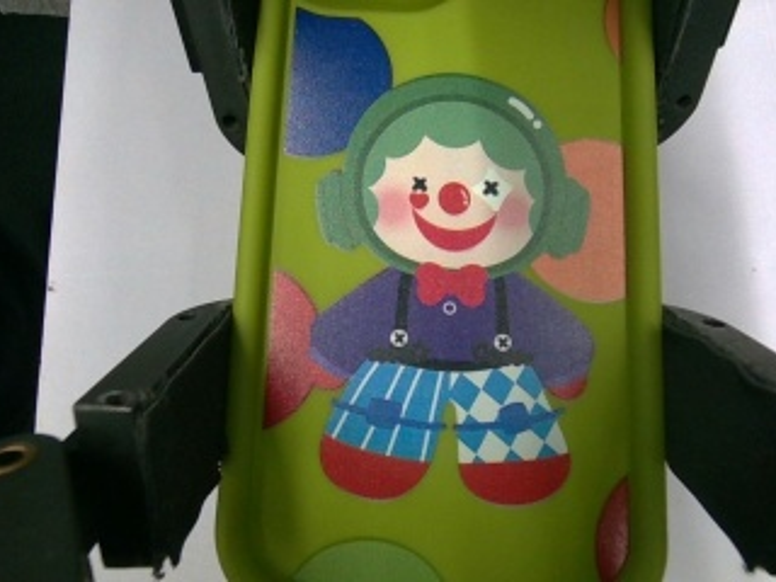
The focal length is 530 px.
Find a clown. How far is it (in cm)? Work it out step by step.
Position in the image: (449, 192)
Edge pixels: (448, 430), (462, 77)
Apparent size = √((462 − 448)² + (430 − 77)²) = 353 px
Actual size ≈ 5.6 cm
Distance from the camera = focal length × actual size / apparent size = 530 × 5.6 / 353 = 8.4 cm
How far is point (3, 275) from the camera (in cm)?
24.3
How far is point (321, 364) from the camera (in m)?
0.080
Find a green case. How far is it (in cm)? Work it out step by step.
Position in the image: (447, 403)
Edge pixels: (236, 291), (658, 291)
Apparent size = 658 − 236 = 422 px
Actual size ≈ 6.5 cm
Distance from the camera = focal length × actual size / apparent size = 530 × 6.5 / 422 = 8.2 cm
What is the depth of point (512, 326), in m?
0.081
